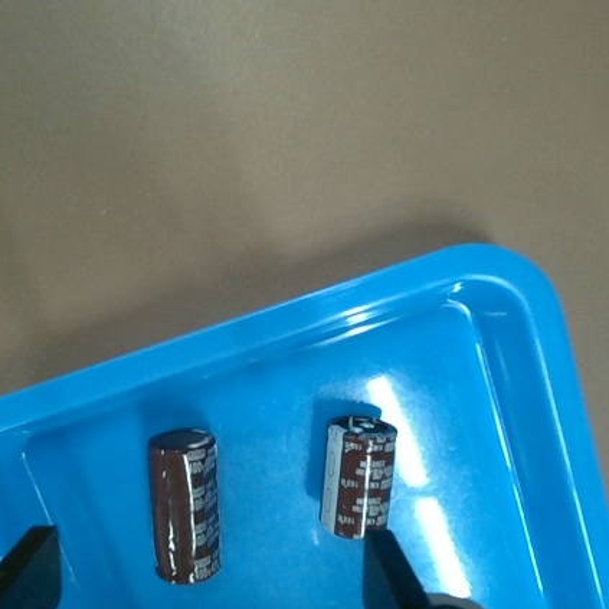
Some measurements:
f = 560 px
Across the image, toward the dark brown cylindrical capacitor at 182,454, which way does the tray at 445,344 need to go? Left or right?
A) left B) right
A
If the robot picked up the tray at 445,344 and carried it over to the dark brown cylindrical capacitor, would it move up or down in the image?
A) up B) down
B
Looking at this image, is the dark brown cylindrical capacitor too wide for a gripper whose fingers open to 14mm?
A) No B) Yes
B
